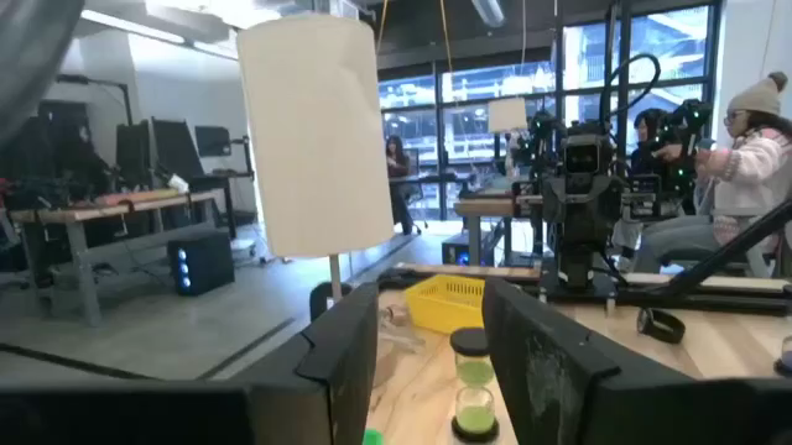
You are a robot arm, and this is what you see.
Q: How far should I advance the hand so its fingertips are level with the lamp shade at (306, 53)?
A: 33.6 cm
Q: Exercise: find the lateral displacement from the fingertips to the lamp shade at (306, 53).
A: Left by 10.4 cm
Q: by how far is the lamp shade at (306, 53) above or below the gripper axis in the wrist cam image
A: Up by 8.1 cm
